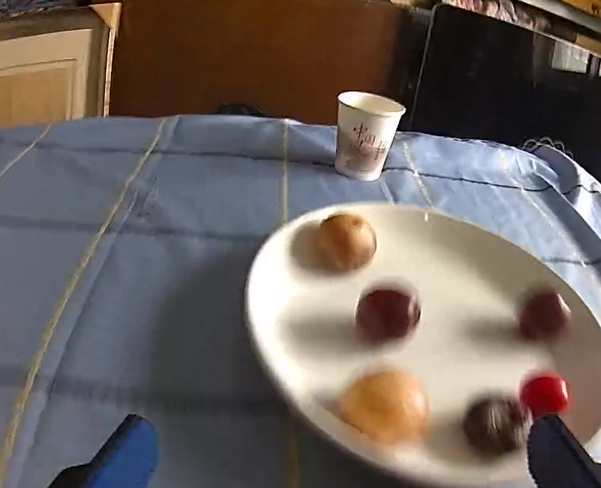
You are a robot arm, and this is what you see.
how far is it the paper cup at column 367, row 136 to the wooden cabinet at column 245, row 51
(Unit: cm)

86.5 cm

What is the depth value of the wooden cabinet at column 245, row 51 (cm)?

118.5 cm

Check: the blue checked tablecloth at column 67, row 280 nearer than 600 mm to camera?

yes

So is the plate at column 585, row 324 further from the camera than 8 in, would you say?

yes

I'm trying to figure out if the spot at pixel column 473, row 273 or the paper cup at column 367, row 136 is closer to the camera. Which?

the spot at pixel column 473, row 273

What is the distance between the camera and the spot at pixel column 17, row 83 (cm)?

105.3 cm

